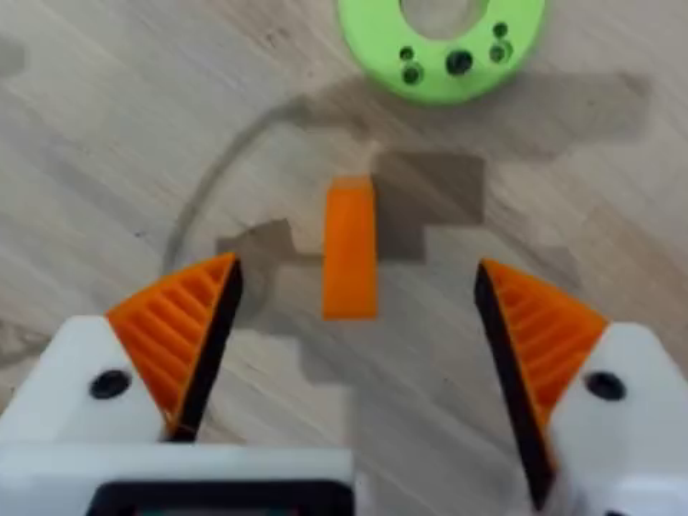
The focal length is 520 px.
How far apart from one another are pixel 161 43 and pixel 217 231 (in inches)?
3.60

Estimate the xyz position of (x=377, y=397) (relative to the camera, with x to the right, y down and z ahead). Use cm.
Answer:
(1.8, 7.7, 28.9)

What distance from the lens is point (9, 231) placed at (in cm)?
26.9

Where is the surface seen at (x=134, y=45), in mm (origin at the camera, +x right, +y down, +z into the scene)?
(-97, -99, 242)

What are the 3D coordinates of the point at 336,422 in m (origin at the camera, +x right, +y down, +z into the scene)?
(-0.004, 0.092, 0.294)

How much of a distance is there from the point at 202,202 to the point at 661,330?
0.244 meters

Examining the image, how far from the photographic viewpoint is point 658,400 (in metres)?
0.155

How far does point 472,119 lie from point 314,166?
0.078 meters

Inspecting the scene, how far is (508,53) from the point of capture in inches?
8.77

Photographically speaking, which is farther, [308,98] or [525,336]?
[308,98]

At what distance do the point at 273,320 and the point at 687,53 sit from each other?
9.20 inches

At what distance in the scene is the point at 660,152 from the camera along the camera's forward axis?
247mm

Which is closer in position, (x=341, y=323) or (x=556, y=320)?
(x=556, y=320)

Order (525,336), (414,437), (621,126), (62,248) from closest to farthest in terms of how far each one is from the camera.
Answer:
(525,336) < (621,126) < (62,248) < (414,437)

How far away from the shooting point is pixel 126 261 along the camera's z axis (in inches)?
10.70

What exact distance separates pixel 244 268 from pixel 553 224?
157 mm

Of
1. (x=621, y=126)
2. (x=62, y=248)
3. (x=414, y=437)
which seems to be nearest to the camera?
(x=621, y=126)

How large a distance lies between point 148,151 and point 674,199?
0.842 feet

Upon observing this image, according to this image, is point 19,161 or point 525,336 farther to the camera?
point 19,161

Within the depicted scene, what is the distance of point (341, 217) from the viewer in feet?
0.647

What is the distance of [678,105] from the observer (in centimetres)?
24.1

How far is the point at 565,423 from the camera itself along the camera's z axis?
0.478 feet

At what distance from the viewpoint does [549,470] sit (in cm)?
14.2
